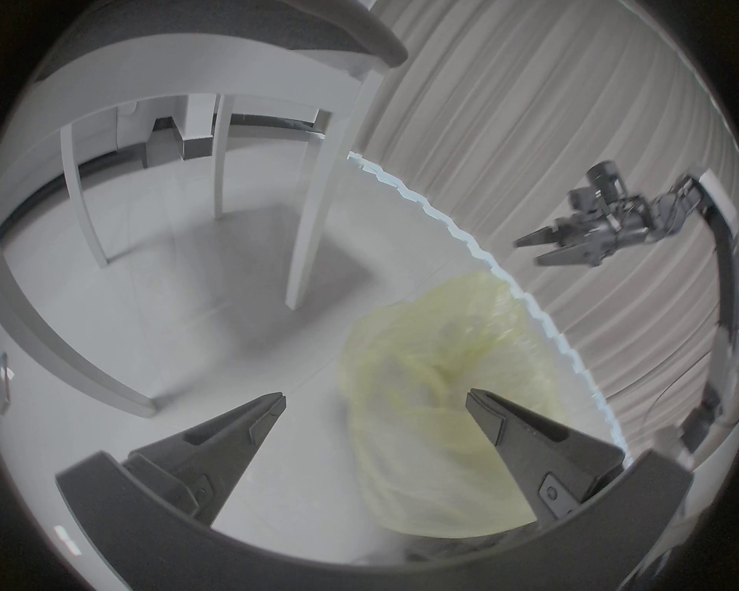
<question>Quick check: how far is the surface at (x=451, y=131) from the surface at (x=320, y=314)?
Options: 297 mm | 139 mm | 635 mm | 1357 mm</question>
<answer>1357 mm</answer>
<question>Is the surface at (x=267, y=214) farther from the camera than the surface at (x=263, y=278), or is it the other way around?
Options: the surface at (x=267, y=214) | the surface at (x=263, y=278)</question>
<answer>the surface at (x=267, y=214)</answer>
<question>Is the surface at (x=361, y=174) further away from the camera than the surface at (x=201, y=410)?
Options: No | Yes</question>
<answer>Yes</answer>
<question>Who's farther from the camera here, the surface at (x=451, y=131) or the surface at (x=320, y=314)?
Options: the surface at (x=320, y=314) | the surface at (x=451, y=131)</question>
<answer>the surface at (x=451, y=131)</answer>
<question>At what distance from the camera does the surface at (x=453, y=184) appear?
Options: 667 mm | 1855 mm | 3093 mm | 1113 mm</question>
<answer>1113 mm</answer>
